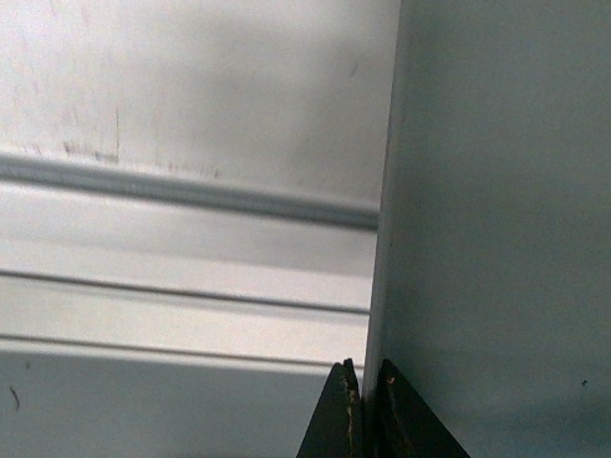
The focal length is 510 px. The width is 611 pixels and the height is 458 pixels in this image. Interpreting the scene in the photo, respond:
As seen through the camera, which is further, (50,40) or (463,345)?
(50,40)

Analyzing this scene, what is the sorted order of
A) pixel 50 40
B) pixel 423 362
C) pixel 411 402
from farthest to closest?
pixel 50 40 > pixel 423 362 > pixel 411 402

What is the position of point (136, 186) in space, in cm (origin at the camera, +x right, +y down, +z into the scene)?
(-5.3, -1.3, 16.1)

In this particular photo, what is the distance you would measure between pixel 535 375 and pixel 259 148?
0.105 m

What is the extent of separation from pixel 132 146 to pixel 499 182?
0.108m

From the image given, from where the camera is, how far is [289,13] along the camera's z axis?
168 mm

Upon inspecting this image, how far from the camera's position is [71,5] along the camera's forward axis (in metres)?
0.152

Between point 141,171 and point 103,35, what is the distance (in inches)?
1.59

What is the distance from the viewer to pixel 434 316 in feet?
0.343

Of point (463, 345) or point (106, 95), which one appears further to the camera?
point (106, 95)

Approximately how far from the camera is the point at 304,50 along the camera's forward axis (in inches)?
6.67

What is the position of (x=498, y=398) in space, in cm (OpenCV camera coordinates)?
(4.1, 3.6, 10.5)

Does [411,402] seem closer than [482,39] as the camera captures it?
Yes

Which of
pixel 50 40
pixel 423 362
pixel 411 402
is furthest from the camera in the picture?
pixel 50 40

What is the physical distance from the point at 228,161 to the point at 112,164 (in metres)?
0.035

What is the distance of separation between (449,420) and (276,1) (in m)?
0.136

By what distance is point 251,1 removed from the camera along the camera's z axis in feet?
0.542

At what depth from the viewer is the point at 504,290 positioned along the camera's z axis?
11.2 centimetres

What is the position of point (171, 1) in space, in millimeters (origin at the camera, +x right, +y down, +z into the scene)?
(-41, -69, 160)

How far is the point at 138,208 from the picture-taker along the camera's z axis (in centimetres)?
16.2

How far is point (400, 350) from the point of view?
99mm

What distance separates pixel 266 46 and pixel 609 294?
12.3 centimetres

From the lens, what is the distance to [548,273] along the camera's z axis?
11.6 cm
